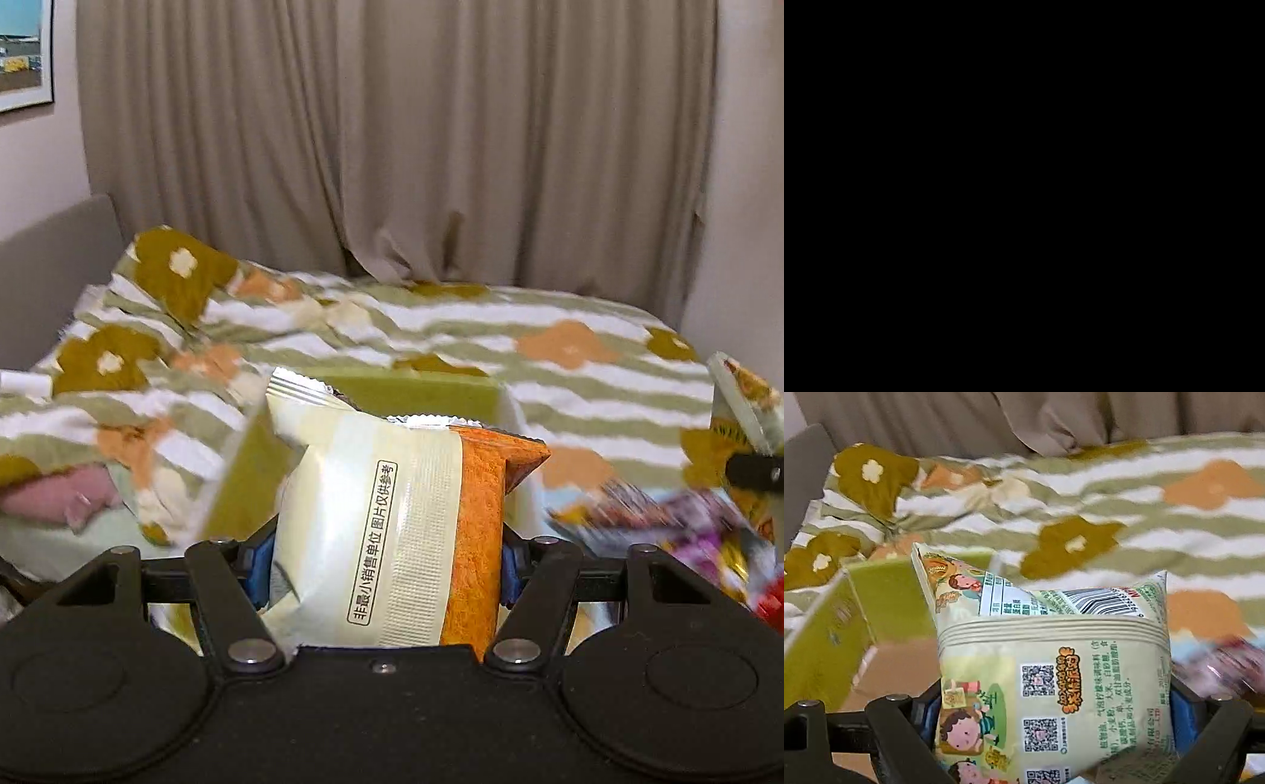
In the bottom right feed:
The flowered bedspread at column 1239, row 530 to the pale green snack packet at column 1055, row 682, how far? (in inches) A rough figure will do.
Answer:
34 inches
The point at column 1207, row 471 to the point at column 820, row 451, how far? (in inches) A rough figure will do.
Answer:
59 inches
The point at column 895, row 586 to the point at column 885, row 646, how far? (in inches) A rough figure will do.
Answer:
4 inches
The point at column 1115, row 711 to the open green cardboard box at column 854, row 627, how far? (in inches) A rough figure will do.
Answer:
20 inches
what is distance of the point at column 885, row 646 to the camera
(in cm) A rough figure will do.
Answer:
56 centimetres
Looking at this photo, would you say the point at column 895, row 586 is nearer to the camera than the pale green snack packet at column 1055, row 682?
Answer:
No
